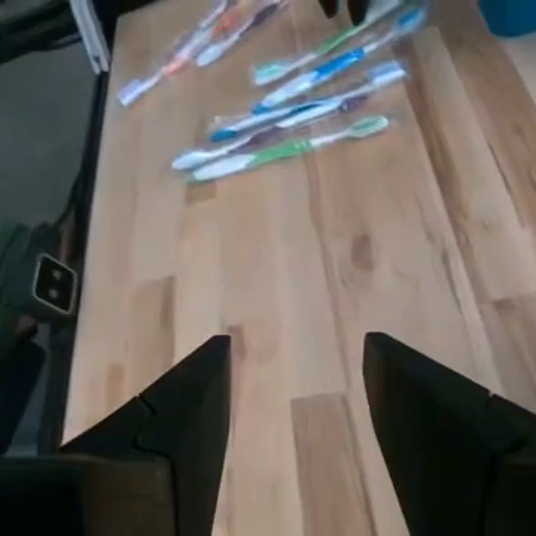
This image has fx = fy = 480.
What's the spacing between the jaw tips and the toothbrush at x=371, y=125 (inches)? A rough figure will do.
14
